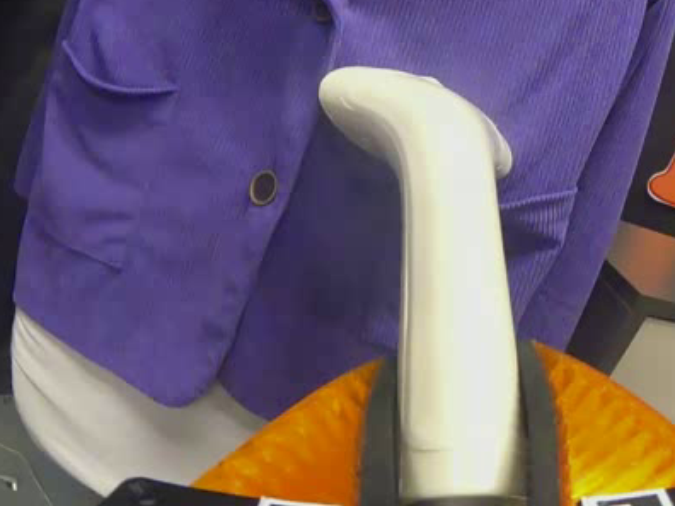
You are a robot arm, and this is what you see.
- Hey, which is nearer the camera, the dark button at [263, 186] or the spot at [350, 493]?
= spot at [350, 493]
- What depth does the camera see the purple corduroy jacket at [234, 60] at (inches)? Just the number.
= 13.0
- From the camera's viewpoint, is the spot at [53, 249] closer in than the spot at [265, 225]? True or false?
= false
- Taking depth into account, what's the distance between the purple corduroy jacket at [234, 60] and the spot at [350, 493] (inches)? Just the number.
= 12.2
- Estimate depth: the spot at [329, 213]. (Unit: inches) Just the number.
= 13.4
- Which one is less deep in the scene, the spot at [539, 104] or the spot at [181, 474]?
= spot at [539, 104]
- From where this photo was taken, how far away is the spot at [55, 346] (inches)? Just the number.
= 17.7
